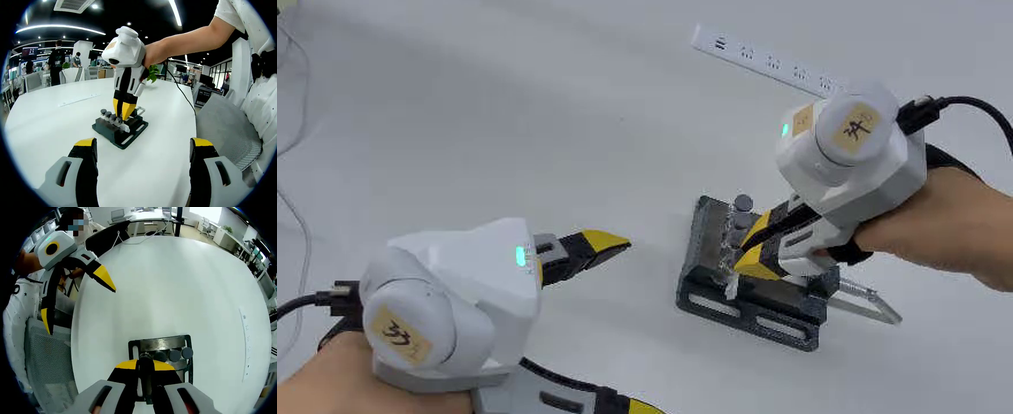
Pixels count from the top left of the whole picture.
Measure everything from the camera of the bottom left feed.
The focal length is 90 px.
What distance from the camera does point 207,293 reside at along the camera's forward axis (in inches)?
8.83

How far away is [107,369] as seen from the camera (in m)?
0.183

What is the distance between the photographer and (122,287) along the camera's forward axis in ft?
0.809

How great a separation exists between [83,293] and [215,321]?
1.365 feet

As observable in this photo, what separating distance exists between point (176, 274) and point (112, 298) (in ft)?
0.664

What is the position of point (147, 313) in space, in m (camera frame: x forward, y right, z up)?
(0.218, 0.012, 0.009)

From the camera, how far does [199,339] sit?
0.189 m

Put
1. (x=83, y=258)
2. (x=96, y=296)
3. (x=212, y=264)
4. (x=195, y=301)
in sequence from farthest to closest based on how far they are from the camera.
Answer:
(x=212, y=264), (x=96, y=296), (x=195, y=301), (x=83, y=258)

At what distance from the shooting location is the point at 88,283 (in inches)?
10.55

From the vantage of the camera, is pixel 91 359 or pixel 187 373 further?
pixel 91 359

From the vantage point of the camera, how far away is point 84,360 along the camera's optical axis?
0.191 metres

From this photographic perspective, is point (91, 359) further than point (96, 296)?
No

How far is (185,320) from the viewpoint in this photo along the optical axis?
0.675 feet

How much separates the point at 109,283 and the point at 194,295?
0.723 feet

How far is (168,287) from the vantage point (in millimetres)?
237

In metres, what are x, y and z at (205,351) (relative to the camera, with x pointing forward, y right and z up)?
(0.178, 0.157, -0.086)

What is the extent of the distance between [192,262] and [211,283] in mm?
108
